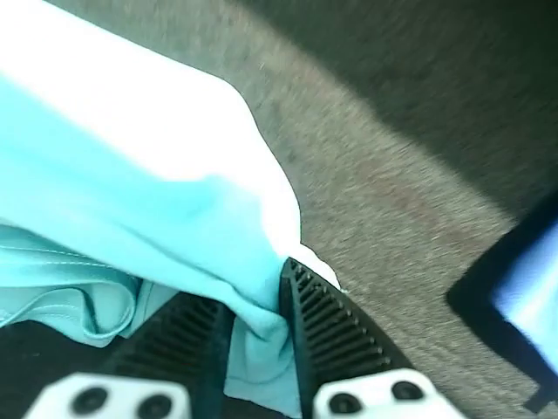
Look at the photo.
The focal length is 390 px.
1. I'd like to know how much farther the surface at x=381, y=195 is than the surface at x=120, y=381 from where the camera is.
The gap is 116 mm.
2. I'd like to know how much farther the surface at x=539, y=214 is than the surface at x=296, y=25 from where the camera is.
The gap is 34 mm.
3. I'd like to know how much farther the surface at x=488, y=322 is than the surface at x=432, y=164 from where the camera is.
The gap is 30 mm.
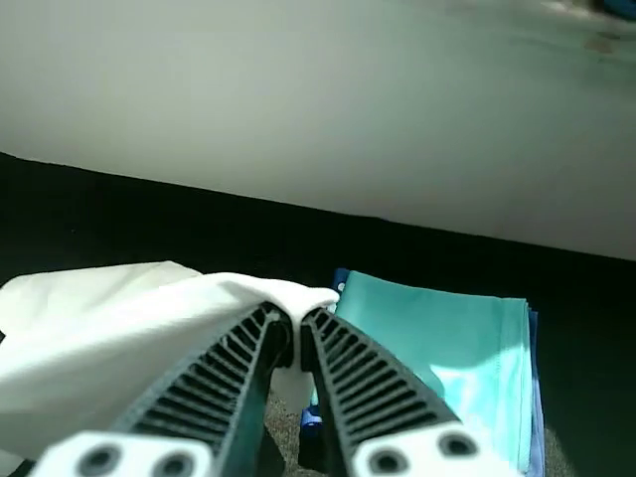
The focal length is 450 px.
4. I'd like to know how much farther the surface at x=87, y=139 is than the surface at x=444, y=423 from where the camera is.
The gap is 367 mm.
5. I'd like to know how much farther the surface at x=300, y=438 is than the surface at x=175, y=435 from where the camera is.
The gap is 264 mm.
6. I'd like to know how much farther the surface at x=146, y=152 is than the surface at x=257, y=352 from where the camera is.
The gap is 348 mm.
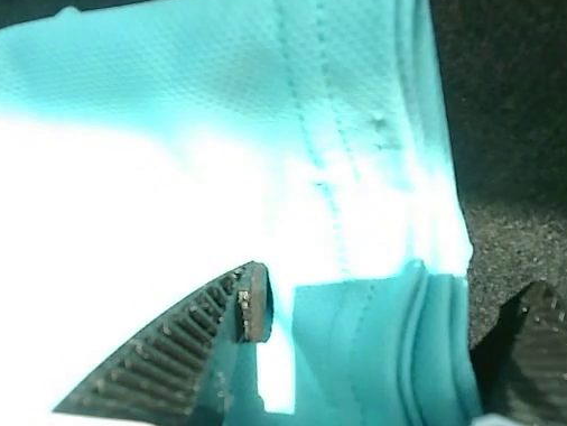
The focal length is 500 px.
7. I'd like to know how much farther the surface at x=485, y=244 is than the surface at x=163, y=391 from where the camera is.
The gap is 32 mm.
